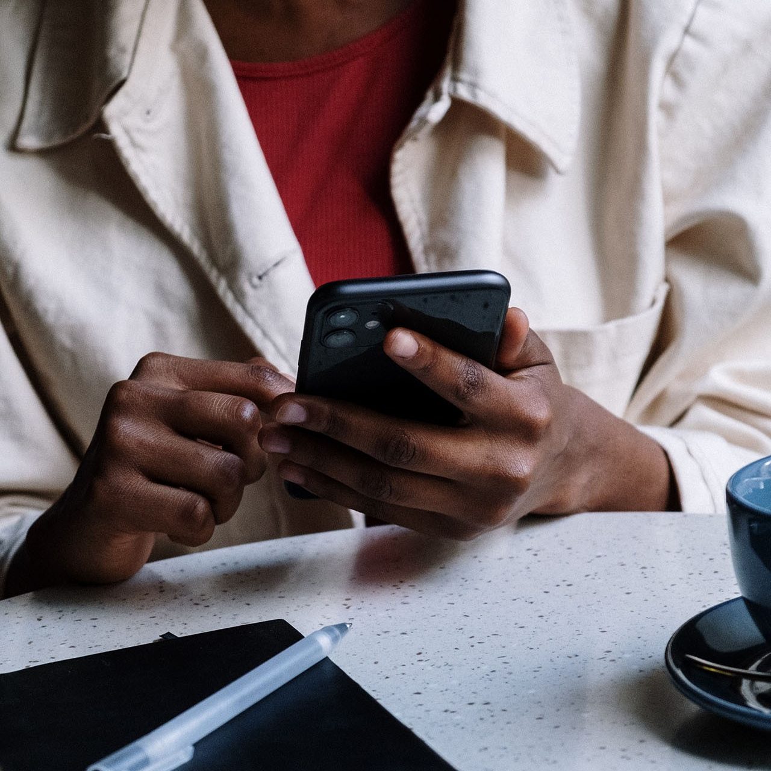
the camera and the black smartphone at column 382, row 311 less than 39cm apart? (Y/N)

N

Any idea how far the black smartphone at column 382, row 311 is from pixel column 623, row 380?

~30.7cm

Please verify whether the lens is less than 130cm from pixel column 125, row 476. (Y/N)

Y

